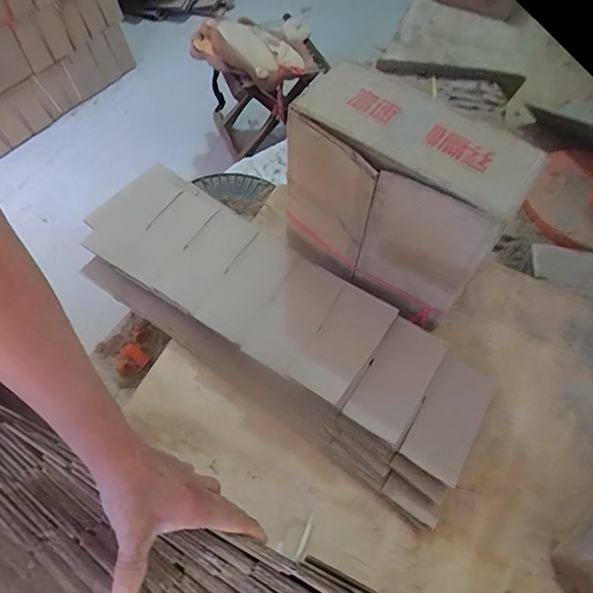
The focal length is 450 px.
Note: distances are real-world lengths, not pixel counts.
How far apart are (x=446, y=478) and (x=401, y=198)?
1.111 feet

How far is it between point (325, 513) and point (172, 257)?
17.10 inches

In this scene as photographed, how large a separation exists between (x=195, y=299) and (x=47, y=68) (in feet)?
3.711

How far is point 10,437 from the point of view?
1.389 ft

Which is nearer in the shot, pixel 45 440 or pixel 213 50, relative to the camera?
pixel 45 440

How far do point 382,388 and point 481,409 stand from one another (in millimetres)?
130

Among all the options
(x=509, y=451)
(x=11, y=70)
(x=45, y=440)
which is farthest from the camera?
(x=11, y=70)

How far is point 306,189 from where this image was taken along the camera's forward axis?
61.8 cm

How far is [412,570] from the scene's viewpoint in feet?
1.747

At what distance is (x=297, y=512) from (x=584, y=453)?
401mm

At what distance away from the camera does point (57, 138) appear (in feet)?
4.726

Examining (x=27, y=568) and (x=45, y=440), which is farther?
(x=45, y=440)

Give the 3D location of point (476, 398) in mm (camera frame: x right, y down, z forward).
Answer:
(234, 133, 583)

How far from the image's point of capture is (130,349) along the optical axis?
2.478ft

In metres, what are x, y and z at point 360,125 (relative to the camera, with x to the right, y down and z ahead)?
(0.074, -0.198, 0.515)

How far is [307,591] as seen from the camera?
373mm

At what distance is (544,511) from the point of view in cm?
57.5

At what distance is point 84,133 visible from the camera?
1468 millimetres

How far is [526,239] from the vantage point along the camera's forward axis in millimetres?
846

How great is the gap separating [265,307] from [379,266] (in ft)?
0.559

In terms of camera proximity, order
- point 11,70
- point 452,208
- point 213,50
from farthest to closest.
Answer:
point 11,70
point 213,50
point 452,208

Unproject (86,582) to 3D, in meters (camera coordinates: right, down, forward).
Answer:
(-0.172, 0.234, 0.366)

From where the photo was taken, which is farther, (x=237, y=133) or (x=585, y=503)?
(x=237, y=133)
